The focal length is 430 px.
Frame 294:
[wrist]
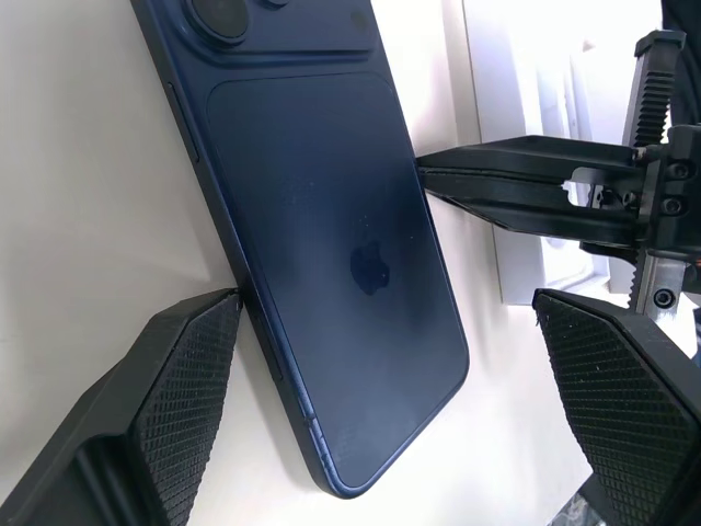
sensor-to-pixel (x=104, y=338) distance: 3.2 inches.
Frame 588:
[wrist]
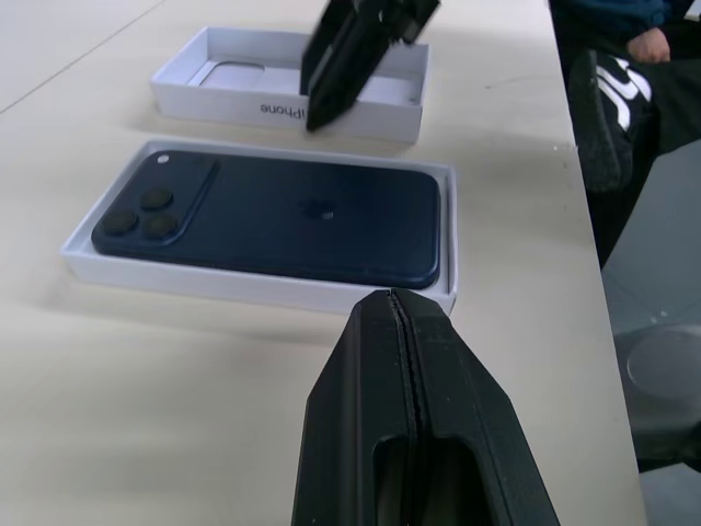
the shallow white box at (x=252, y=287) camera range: 6.9 inches.
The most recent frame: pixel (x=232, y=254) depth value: 6.8 inches.
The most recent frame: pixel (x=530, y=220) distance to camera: 8.9 inches.
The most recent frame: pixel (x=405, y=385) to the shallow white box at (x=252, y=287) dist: 4.8 inches.
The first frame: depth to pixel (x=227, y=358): 3.5 inches.
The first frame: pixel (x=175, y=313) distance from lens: 3.0 inches.
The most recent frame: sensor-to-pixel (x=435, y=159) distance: 10.1 inches.
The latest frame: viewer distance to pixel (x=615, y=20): 35.3 inches.
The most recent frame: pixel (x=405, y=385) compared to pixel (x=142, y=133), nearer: Pixel (x=405, y=385).
